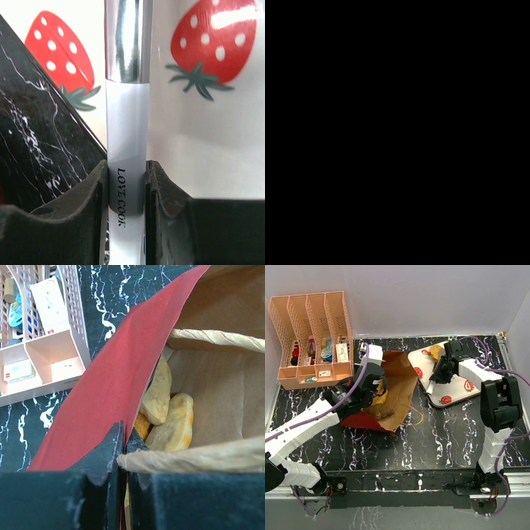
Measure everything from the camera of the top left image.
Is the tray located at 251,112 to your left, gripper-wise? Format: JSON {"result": false}
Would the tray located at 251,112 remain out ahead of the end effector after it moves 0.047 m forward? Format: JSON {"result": false}
